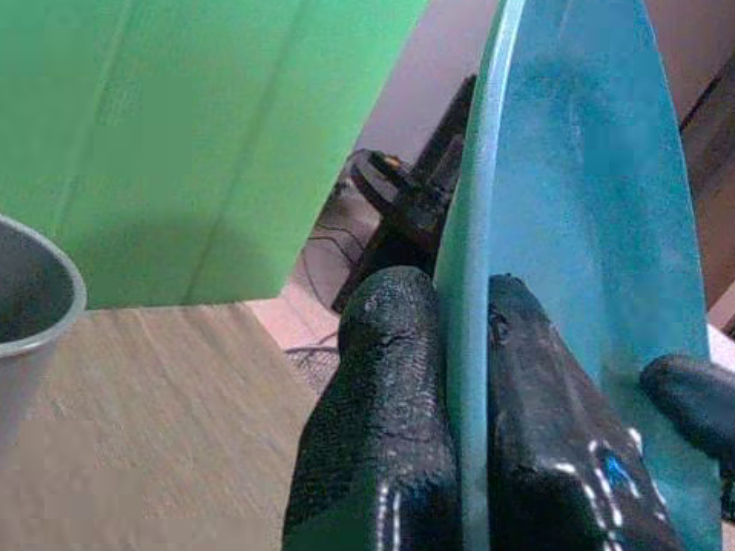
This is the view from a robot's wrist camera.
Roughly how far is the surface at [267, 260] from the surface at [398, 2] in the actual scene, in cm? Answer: 19.9 centimetres
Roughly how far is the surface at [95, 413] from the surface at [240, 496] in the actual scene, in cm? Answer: 8.4 centimetres
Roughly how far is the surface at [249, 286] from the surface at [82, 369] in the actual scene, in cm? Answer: 14.3 centimetres
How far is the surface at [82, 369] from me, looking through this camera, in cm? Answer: 34.4 centimetres
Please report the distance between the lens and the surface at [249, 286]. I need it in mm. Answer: 463 millimetres
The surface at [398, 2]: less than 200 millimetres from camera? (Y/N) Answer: N
